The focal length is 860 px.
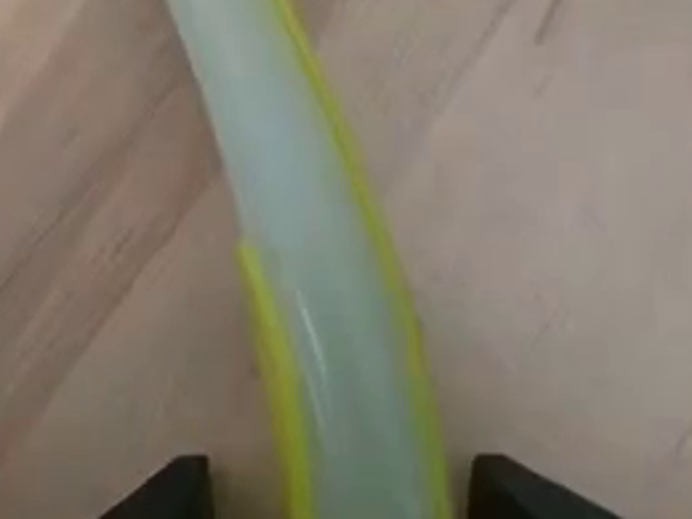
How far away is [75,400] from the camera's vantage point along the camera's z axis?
0.10 meters

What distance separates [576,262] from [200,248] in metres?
0.05

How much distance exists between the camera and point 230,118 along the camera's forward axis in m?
0.09

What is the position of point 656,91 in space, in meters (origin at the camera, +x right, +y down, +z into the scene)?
(0.039, -0.021, 0.117)

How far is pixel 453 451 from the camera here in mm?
107

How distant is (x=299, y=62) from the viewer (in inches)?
3.76

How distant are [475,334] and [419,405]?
0.069 ft

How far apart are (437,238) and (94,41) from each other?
0.05m

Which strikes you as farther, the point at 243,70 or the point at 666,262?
the point at 666,262

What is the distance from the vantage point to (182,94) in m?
0.11

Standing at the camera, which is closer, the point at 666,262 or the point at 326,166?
the point at 326,166

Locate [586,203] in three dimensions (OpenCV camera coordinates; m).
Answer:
(0.030, -0.007, 0.114)

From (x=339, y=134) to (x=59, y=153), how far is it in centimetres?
3.6

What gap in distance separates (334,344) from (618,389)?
4.3cm

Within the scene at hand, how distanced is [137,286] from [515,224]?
0.158 feet

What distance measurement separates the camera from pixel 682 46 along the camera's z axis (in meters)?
0.12

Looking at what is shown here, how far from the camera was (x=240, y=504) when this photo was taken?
0.10m

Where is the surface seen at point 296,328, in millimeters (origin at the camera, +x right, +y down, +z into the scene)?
(-5, 7, 89)

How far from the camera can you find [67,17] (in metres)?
0.11

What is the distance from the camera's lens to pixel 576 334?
0.11 m
